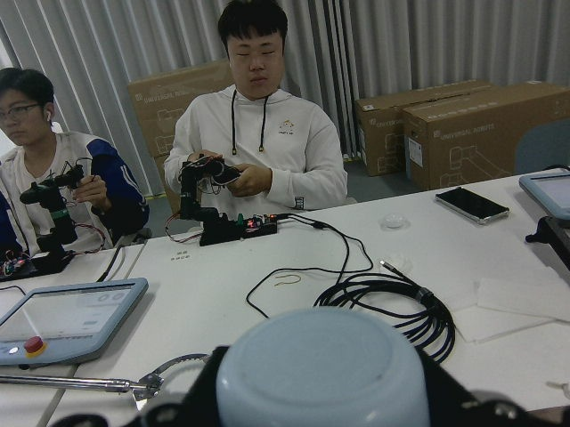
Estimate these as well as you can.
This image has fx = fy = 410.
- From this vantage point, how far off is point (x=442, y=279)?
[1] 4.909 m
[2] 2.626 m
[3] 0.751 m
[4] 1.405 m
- 3
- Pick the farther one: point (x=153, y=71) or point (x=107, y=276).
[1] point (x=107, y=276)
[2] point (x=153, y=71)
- 2
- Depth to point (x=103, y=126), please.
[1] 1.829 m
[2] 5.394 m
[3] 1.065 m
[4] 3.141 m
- 4
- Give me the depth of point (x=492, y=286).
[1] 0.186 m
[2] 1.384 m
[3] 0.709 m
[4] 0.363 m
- 3
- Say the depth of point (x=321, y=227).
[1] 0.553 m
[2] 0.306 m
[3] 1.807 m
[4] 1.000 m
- 4
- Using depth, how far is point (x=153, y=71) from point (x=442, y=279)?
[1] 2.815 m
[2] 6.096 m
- 1
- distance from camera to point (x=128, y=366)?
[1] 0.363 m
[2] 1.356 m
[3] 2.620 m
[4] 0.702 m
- 4
